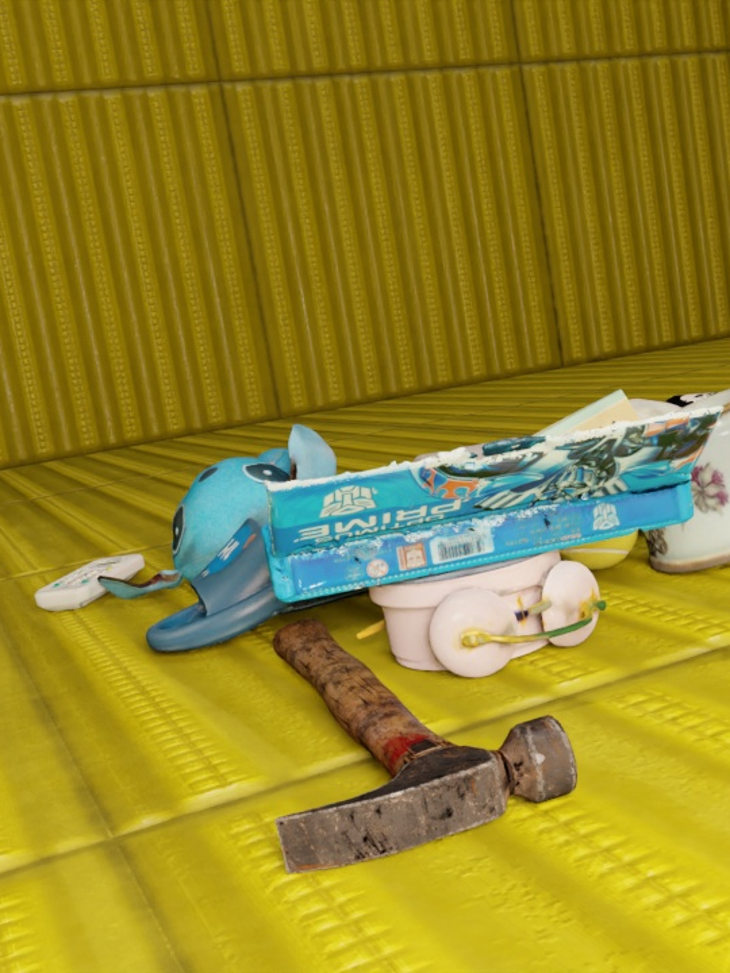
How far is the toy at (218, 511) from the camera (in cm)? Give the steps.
Opposite edges: (109, 591), (319, 434)
Physical size: about 23.2 cm
Apparent size = sqrt((319 - 109)^2 + (591 - 434)^2) = 262 px
Focal length: about 1240 px
Depth = focal length * physical size / apparent size = 1240 * 23.2 / 262 = 109.8 cm
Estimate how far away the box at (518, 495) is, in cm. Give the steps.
Opposite edges: (266, 548), (696, 460)
Physical size: about 24.4 cm
Apparent size = sqrt((696 - 266)^2 + (548 - 460)^2) = 439 px
Depth = focal length * physical size / apparent size = 1240 * 24.4 / 439 = 68.9 cm
